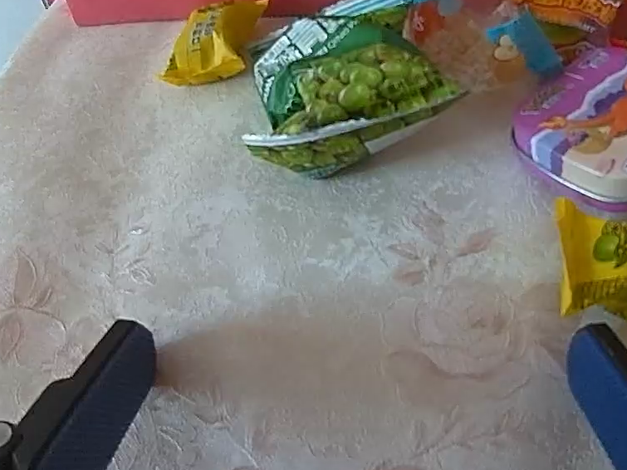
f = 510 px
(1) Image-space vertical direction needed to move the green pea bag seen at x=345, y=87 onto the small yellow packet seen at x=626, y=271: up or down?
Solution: Down.
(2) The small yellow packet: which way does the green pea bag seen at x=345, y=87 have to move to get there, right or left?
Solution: Right.
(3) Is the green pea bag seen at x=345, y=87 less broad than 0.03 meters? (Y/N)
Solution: N.
